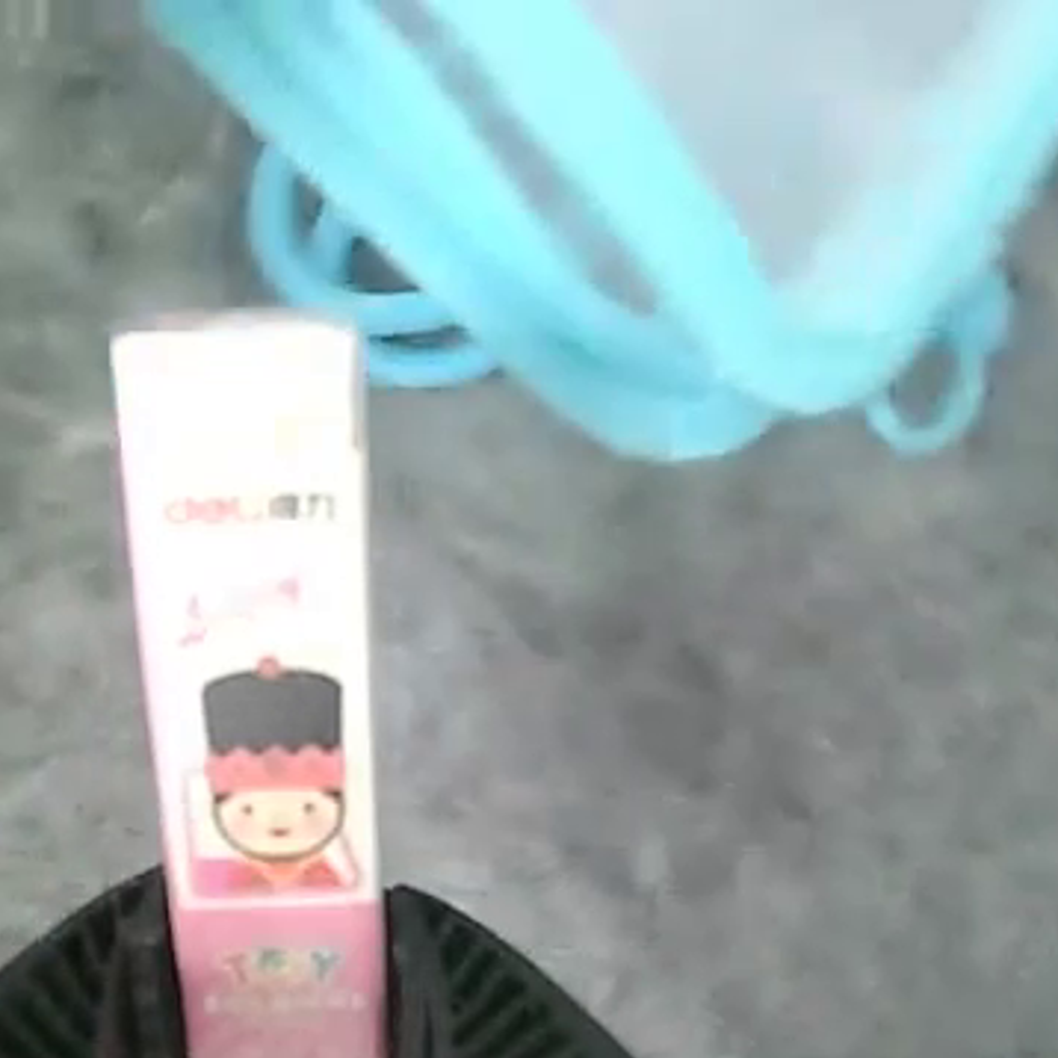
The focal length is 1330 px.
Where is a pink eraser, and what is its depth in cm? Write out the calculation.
Pixel: (237, 406)
Edges: (147, 702), (369, 693)
Apparent span = √((369 - 147)² + (702 - 693)²) = 222 px
Actual span ≈ 1.9 cm
Depth = focal length × actual span / apparent span = 1330 × 1.9 / 222 = 11.4 cm
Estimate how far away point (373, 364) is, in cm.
20.2
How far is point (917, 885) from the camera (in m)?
0.230
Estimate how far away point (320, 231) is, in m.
0.196
